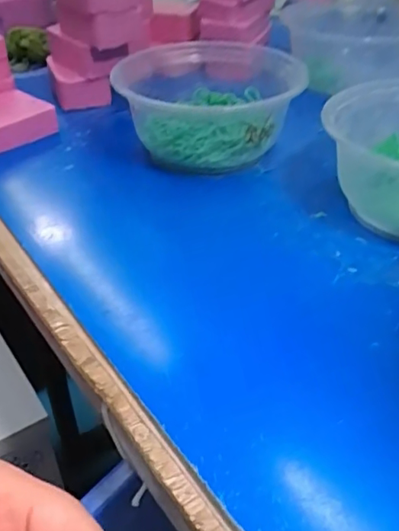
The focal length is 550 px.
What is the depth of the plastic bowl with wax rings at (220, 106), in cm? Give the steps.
Edge pixels: (111, 83), (308, 83)
True size ≈ 15.3 cm
Apparent size = 308 - 111 = 197 px
Distance from the camera = focal length · true size / apparent size = 550 · 15.3 / 197 = 42.7 cm
